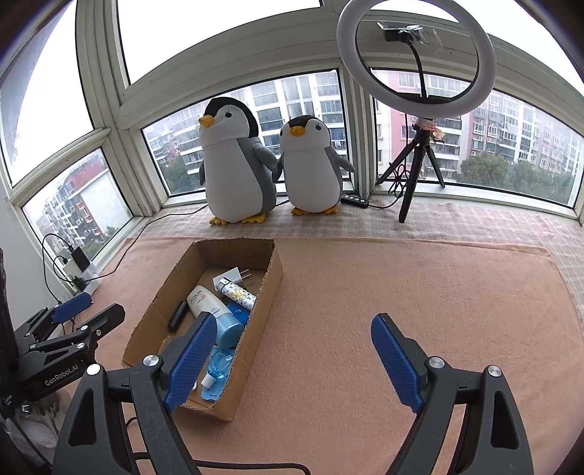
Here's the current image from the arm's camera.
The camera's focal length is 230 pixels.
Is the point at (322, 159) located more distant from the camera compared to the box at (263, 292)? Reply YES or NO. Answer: YES
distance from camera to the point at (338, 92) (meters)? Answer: The camera is separated from the point at (338, 92) by 0.402 meters.
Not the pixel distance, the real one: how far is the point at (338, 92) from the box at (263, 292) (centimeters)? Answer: The box at (263, 292) lies at a distance from the point at (338, 92) of about 44.7 centimeters.
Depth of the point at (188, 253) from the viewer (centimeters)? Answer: The depth of the point at (188, 253) is 37.1 centimeters.
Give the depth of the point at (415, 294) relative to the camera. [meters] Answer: Along the camera's viewing axis, the point at (415, 294) is 0.295 meters out.
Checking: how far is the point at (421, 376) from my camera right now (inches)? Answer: Seen from the camera, the point at (421, 376) lies at a depth of 2.2 inches.
